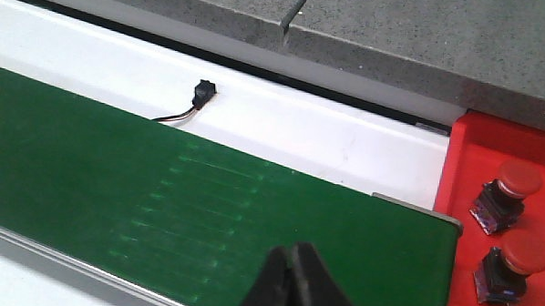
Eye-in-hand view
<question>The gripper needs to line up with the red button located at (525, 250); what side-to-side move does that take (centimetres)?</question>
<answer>17.8 cm to the right</answer>
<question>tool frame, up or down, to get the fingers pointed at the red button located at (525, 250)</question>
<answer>Down</answer>
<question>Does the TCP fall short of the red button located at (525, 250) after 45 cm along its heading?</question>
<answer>No</answer>
